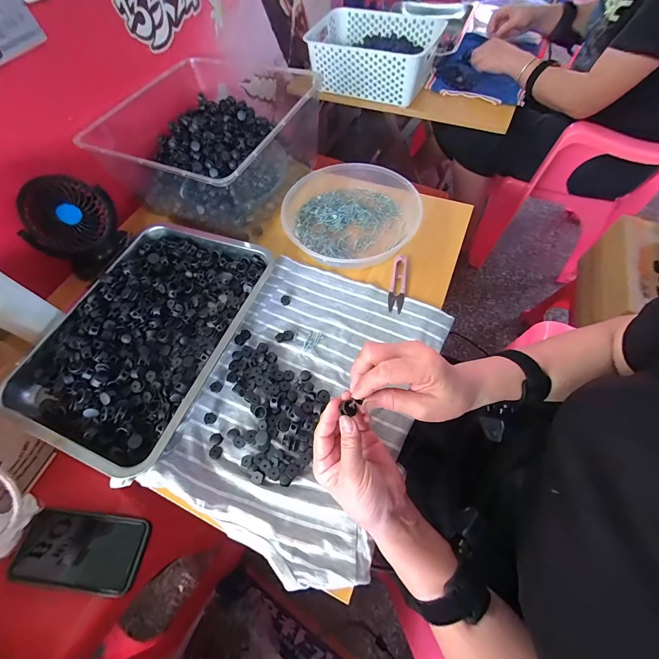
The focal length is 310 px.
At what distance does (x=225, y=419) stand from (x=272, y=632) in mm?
476

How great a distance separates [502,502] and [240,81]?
3.126ft

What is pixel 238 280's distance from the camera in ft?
1.558

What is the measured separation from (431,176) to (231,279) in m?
1.236

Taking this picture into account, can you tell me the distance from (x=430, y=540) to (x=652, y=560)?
16.6 cm

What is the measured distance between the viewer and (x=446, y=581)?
281 mm

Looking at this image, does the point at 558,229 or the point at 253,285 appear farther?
the point at 558,229

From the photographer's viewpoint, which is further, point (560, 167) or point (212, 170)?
point (560, 167)

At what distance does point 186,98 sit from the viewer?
595 mm

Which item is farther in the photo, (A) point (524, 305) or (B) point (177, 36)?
(A) point (524, 305)

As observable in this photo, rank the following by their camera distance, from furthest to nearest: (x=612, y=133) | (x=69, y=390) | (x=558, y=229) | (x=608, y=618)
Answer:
(x=558, y=229)
(x=612, y=133)
(x=69, y=390)
(x=608, y=618)

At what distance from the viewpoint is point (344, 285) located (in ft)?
1.543

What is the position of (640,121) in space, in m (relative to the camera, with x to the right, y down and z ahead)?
(0.697, -0.465, 0.685)

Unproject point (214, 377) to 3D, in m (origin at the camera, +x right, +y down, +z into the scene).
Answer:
(-0.156, 0.065, 0.413)

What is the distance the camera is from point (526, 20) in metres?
0.774

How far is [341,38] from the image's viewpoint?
0.857 metres

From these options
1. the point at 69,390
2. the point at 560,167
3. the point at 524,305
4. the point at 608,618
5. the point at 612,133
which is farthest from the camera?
the point at 524,305

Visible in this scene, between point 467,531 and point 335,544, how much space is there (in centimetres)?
13.5

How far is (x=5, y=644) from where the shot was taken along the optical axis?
1.276 feet

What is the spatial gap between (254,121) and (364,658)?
1.136m

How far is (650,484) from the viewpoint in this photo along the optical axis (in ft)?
0.648

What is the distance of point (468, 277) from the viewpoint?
115.2cm

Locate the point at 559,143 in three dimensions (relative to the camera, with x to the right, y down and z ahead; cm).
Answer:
(54.6, -44.2, 72.7)
